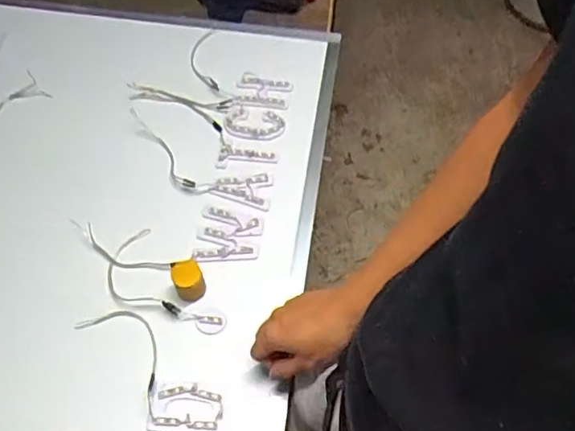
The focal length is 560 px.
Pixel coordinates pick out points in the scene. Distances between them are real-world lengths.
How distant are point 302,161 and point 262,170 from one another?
0.058 metres

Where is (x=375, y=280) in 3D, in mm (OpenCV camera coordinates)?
(79, 58, 489)

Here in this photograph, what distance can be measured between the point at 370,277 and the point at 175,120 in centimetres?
43.0

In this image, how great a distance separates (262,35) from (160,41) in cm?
18.2

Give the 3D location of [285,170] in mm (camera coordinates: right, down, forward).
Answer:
(-1, -59, 753)

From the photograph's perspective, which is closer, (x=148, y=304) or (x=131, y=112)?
(x=148, y=304)

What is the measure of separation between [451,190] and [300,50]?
1.735 feet

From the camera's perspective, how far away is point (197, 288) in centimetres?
63.4

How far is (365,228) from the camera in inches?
62.87

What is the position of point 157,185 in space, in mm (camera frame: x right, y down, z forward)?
(-168, -38, 741)

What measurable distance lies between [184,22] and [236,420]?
2.032ft

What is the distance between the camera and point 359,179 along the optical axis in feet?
5.684

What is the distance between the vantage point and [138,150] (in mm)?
774

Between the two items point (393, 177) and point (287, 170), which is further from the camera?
point (393, 177)

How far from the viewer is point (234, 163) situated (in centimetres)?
75.5

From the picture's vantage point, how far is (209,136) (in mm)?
784

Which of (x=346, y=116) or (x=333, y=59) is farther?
(x=346, y=116)

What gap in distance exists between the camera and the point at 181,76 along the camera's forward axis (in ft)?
3.397

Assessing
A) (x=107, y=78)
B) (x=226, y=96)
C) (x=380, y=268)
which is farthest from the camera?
(x=107, y=78)

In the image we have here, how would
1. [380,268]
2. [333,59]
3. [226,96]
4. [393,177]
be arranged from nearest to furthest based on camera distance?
[380,268] → [226,96] → [333,59] → [393,177]

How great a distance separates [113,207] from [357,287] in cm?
36.6

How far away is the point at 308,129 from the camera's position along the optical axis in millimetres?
785

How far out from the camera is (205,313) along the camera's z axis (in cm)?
63.9
